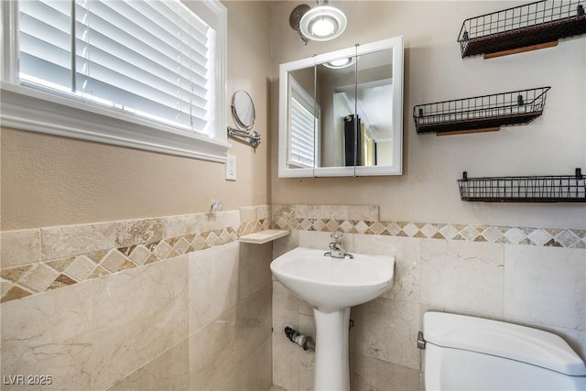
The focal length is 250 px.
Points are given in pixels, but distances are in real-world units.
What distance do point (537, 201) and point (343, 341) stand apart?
1004 mm

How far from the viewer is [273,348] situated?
157 cm

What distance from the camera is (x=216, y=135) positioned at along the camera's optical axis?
115 cm

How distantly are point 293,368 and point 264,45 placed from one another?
1984 millimetres

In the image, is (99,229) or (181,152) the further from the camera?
(181,152)

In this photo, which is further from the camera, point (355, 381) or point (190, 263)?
point (355, 381)

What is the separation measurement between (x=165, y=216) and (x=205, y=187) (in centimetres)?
23

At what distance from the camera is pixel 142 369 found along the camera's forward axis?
83 cm

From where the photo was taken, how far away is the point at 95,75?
75cm

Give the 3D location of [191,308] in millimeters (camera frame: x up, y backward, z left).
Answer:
(-459, -1007, 412)

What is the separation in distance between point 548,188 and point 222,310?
151 centimetres

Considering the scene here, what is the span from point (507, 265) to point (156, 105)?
160 centimetres

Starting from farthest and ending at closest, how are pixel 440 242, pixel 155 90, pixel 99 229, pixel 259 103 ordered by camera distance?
1. pixel 259 103
2. pixel 440 242
3. pixel 155 90
4. pixel 99 229

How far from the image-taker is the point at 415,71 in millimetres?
1230

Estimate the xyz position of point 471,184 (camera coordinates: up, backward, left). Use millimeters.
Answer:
(50, -1132, -815)

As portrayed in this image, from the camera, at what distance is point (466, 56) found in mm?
1112

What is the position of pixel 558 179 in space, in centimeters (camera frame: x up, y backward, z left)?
(6, -100, -108)

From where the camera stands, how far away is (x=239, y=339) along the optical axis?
1276 mm

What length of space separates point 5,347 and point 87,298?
16 cm

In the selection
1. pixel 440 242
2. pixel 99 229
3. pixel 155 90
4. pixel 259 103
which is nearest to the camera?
pixel 99 229

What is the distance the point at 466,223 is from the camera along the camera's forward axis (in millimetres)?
1146

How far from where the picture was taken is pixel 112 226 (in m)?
0.74

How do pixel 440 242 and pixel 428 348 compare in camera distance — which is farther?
pixel 440 242
